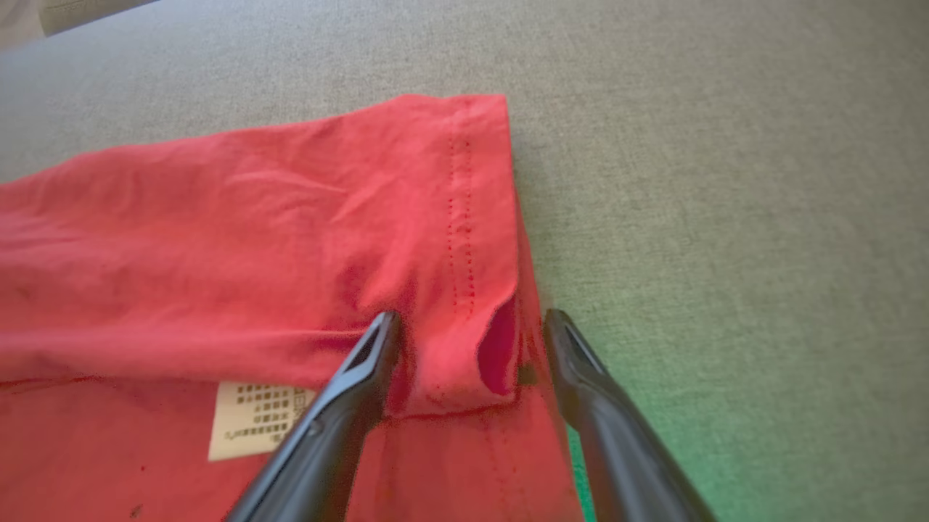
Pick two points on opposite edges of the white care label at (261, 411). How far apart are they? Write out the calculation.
Physical size ≈ 1.9 cm
Endpoints: (258, 454), (263, 384)
Size in pixels = √((263 - 258)² + (454 - 384)²) = 70 px
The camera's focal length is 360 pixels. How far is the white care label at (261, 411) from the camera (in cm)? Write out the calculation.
Depth = focal length × physical size / size in pixels = 360 × 1.9 / 70 = 9.8 cm
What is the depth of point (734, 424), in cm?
9.4
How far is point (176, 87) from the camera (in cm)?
17.3
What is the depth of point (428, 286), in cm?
10.7
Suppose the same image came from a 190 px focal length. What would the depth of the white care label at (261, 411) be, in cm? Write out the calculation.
Depth = focal length × physical size / size in pixels = 190 × 1.9 / 70 = 5.2 cm
